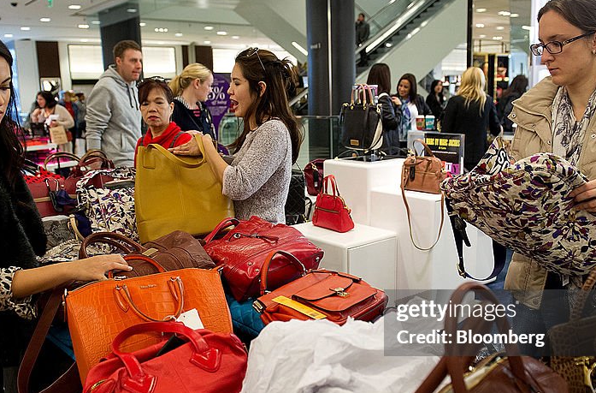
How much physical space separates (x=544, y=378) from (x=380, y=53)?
33.9ft

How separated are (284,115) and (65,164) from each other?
15.4ft

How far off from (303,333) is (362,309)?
0.60 m

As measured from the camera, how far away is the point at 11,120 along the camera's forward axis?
73.1 inches

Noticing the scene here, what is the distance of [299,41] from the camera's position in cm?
991

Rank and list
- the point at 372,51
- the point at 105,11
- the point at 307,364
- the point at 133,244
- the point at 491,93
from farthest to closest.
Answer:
the point at 105,11 → the point at 372,51 → the point at 491,93 → the point at 133,244 → the point at 307,364

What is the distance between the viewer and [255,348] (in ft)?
3.81

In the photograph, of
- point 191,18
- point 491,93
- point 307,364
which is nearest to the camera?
point 307,364

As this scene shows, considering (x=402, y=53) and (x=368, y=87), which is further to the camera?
(x=402, y=53)

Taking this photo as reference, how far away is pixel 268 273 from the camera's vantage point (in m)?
1.98

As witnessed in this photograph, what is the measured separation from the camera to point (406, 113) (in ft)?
24.8

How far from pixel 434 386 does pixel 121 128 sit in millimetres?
4221

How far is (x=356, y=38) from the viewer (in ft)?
31.5

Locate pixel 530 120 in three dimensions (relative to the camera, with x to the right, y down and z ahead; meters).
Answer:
(0.70, -0.23, 1.87)

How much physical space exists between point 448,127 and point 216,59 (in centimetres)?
1220

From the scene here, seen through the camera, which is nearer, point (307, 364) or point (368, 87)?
point (307, 364)

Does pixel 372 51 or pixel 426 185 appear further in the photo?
pixel 372 51

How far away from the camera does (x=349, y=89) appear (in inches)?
358

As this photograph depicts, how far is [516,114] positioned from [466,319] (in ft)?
4.07

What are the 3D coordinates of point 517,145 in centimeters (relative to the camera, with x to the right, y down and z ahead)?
(67, -15, 189)

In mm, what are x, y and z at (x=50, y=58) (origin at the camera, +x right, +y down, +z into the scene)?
(-9725, -5384, 24507)

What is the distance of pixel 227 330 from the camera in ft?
5.42

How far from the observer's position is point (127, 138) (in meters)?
4.74
